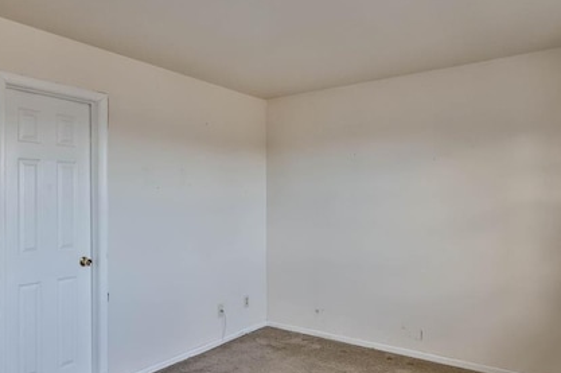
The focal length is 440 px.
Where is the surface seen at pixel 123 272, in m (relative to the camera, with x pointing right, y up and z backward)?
(-1.18, -0.65, -3.22)

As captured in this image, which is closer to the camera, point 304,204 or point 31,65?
point 31,65

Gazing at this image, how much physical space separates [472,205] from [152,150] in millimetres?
2607

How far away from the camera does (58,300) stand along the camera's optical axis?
284 centimetres

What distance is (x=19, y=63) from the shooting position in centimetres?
260

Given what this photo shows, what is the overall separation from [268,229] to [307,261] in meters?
0.58

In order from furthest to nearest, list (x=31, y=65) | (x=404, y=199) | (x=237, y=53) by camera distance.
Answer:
(x=404, y=199) → (x=237, y=53) → (x=31, y=65)

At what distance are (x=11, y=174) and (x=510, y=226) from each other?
3525 millimetres

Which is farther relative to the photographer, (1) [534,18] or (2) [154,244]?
(2) [154,244]

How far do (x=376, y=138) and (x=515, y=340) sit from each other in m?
1.95

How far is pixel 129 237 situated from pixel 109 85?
3.74ft

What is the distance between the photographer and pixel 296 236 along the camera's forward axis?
459cm

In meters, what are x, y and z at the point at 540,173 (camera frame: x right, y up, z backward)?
(1.89, 0.10, -3.39)

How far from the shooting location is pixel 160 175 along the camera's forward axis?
3.56 m

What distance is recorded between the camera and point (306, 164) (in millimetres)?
4534

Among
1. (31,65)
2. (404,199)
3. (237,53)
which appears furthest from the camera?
(404,199)

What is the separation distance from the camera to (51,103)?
2830 millimetres

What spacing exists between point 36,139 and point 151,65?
3.73 ft

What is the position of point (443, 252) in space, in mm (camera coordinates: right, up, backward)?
(1343, -551, -3773)

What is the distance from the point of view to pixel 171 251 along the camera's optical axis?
3652mm

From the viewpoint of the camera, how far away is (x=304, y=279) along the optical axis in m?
4.52

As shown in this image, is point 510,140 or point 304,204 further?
point 304,204

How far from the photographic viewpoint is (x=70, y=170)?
294cm
